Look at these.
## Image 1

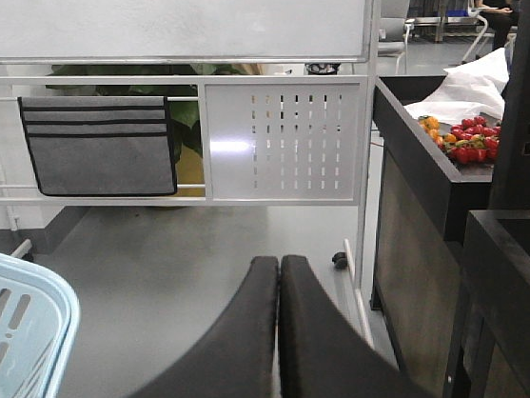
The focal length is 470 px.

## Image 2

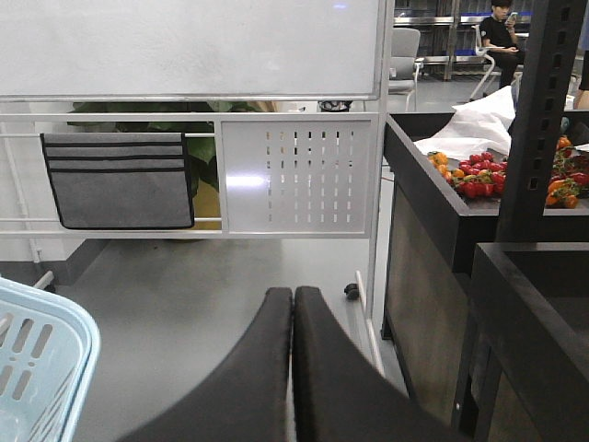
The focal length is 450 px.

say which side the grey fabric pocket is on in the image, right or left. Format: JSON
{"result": "left"}
